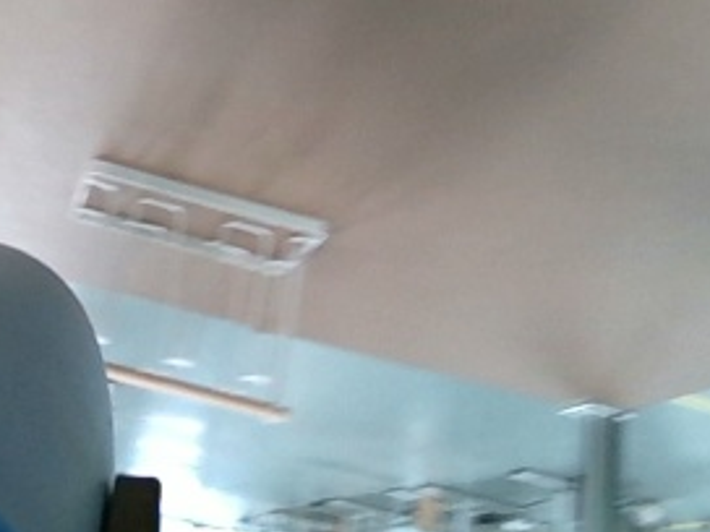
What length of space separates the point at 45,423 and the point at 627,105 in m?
0.638

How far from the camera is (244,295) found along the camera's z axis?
3.995 ft

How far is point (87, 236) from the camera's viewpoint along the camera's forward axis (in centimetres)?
111.3

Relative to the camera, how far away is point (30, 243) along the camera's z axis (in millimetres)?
1165

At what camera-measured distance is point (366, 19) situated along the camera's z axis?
65.3 cm

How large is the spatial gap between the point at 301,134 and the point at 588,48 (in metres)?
0.246

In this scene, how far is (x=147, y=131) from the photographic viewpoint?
33.23 inches

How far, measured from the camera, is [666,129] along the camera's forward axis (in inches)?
29.21

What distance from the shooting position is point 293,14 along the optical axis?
658mm

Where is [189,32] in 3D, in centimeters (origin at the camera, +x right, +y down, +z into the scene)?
(-11.6, -16.4, 69.2)

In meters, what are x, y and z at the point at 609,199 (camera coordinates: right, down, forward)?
(0.200, -0.056, 0.860)

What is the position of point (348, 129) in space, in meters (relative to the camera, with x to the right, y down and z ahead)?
(-0.007, -0.108, 0.801)

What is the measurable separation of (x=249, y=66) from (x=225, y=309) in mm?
564

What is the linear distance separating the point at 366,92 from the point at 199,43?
127 millimetres

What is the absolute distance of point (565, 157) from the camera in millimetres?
801

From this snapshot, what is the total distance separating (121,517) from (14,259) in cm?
6.1

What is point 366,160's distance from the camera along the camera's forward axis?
84.7 centimetres

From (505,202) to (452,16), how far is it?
0.277 meters
